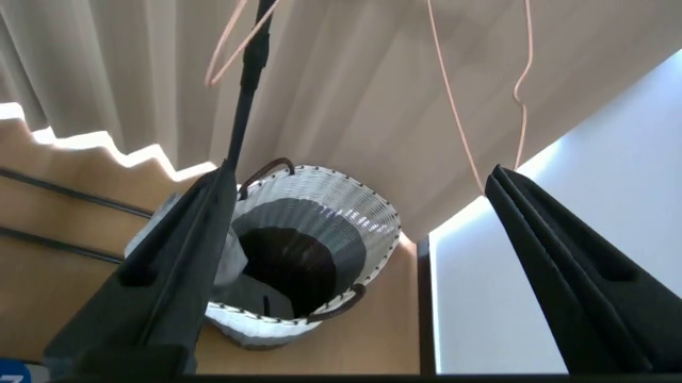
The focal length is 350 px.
What depth does the camera see pixel (516,193) at (millimetres)? roughly 162 mm
does pixel (364,47) exceed 1000 mm in distance from the camera no
how far behind pixel (241,114), depth-wise, is pixel (201,154) (millimetres)? roughly 583 mm
What's the straight distance from pixel (241,114) over to pixel (507,112) (millimetres)? roughly 681 mm
Could you estimate how far pixel (460,154) is from the camera (millimetres)? roughly 1035 mm
Determine the distance from pixel (429,185) to pixel (201,154). (in millimetres) roughly 760 mm
Pixel (507,112) is how far from the camera (millimetres)? roughly 889 mm
Tell me the distance from the viewpoint to pixel (429,185). (in millimetres) roughly 1160 mm
